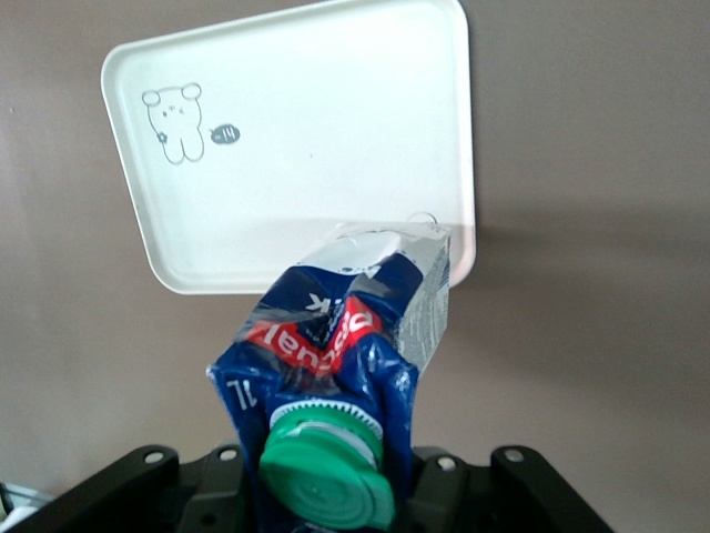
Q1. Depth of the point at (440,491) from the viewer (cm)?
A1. Around 10.2 centimetres.

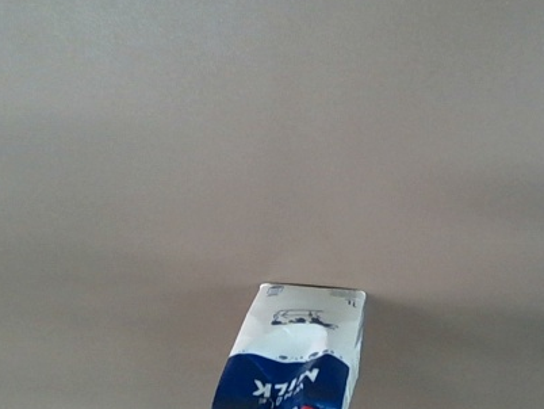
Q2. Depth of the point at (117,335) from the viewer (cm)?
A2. Around 40.7 centimetres.

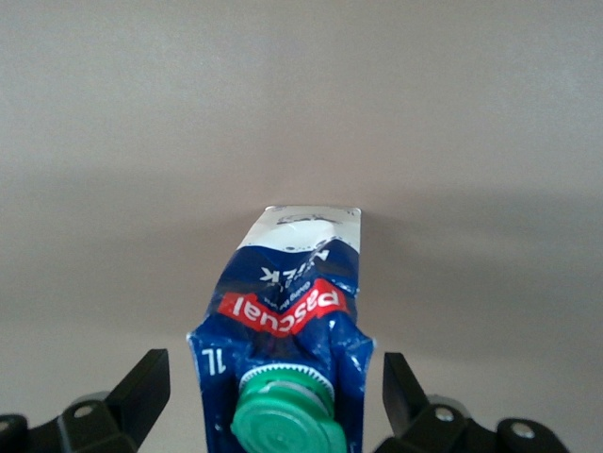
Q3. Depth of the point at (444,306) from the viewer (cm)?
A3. Around 29.7 centimetres.

